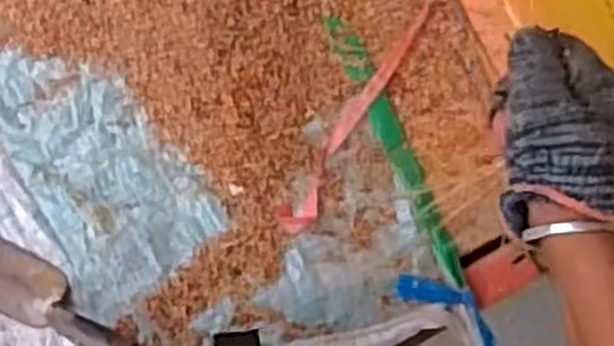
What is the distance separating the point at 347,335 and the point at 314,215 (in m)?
0.107

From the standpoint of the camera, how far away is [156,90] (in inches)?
31.25

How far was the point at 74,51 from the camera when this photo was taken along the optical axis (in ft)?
2.632

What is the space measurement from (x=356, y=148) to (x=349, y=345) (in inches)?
6.73

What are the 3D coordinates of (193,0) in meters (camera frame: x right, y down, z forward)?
(-0.097, -0.148, 0.777)

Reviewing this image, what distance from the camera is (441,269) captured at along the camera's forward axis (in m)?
0.806

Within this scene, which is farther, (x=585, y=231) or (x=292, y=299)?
(x=292, y=299)

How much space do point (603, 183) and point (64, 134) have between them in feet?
1.598

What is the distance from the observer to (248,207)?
792mm

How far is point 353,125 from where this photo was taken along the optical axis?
0.806 metres

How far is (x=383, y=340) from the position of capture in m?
0.787

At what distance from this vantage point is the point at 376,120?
0.810 m

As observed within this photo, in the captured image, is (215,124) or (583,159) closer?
(583,159)

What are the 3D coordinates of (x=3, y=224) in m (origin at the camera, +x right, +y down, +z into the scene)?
(-0.264, 0.045, 0.784)

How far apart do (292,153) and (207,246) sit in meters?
0.110

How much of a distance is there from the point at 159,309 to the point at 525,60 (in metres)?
0.420

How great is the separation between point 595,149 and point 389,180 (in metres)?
0.344

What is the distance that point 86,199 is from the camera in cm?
78.7

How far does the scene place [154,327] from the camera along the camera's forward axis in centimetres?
77.9

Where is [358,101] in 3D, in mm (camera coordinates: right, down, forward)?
(45, -63, 806)
